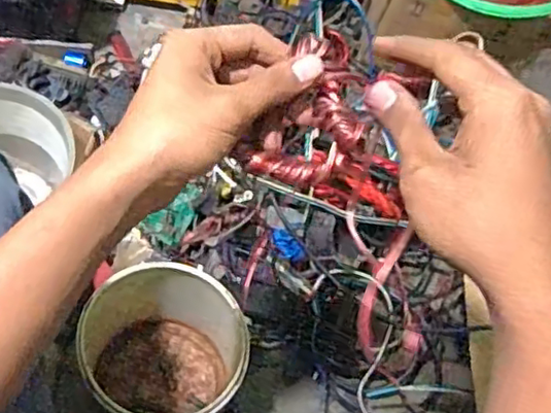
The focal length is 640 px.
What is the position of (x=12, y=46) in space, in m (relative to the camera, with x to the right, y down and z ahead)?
(-0.416, -0.254, 0.986)

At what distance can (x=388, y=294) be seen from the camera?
2.839 feet

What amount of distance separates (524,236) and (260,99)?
15.0 centimetres

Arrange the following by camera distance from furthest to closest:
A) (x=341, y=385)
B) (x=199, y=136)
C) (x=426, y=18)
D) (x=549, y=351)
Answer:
1. (x=426, y=18)
2. (x=341, y=385)
3. (x=199, y=136)
4. (x=549, y=351)

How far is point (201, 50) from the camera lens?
0.38 metres

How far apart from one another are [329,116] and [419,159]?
6.3 cm

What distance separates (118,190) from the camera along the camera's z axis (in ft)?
1.14

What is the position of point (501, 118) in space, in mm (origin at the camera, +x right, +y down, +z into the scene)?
(103, -40, 328)

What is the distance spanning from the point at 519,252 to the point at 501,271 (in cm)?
1.2

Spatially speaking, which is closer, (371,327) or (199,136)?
(199,136)

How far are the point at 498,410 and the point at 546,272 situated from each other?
0.07 meters

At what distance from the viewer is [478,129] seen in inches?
12.98

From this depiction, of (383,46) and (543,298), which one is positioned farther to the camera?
(383,46)

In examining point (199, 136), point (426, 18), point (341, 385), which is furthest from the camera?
point (426, 18)

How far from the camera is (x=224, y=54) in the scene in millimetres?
389

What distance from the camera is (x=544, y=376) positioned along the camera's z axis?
1.021ft

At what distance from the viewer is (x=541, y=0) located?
3.283ft

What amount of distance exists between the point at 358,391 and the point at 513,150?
586 millimetres

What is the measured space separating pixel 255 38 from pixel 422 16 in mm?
663

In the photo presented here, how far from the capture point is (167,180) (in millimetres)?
360

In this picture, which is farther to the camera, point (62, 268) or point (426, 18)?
point (426, 18)

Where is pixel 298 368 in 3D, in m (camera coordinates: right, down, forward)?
(0.028, 0.215, 0.848)

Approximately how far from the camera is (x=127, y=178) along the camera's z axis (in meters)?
0.35
